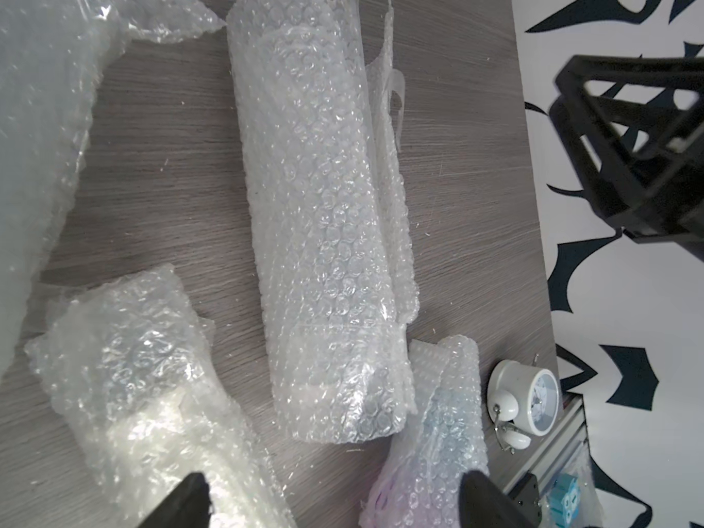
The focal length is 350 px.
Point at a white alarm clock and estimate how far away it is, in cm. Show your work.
Location: (523, 388)
Endpoints: (510, 447), (532, 366)
Span in the image = √((532 - 510)² + (447 - 366)²) = 84 px
Physical span ≈ 9.4 cm
Distance = focal length · physical span / span in the image = 350 · 9.4 / 84 = 39.2 cm
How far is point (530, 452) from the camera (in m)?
0.50
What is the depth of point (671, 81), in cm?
16.2
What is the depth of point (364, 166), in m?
0.21
